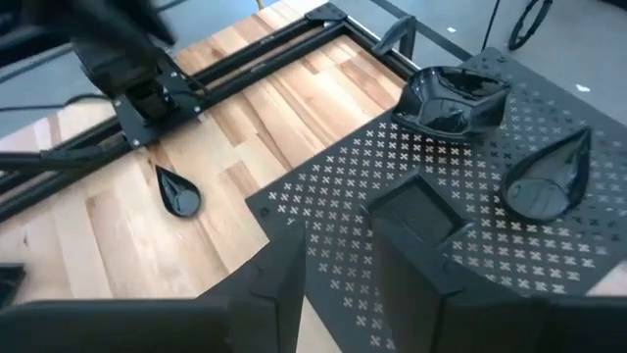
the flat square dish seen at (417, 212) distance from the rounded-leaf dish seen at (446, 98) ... 11.9 cm
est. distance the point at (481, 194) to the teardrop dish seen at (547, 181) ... 4.7 cm
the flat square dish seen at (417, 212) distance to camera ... 25.1 cm
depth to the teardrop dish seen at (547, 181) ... 24.3 cm
